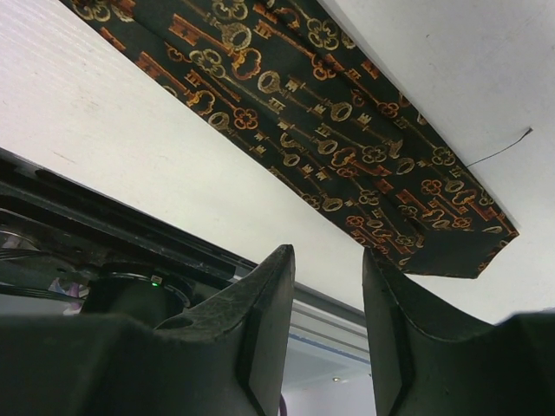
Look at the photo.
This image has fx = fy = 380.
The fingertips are 5 cm off the work surface.
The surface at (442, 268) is 0 cm above the work surface.
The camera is 13 cm above the work surface.
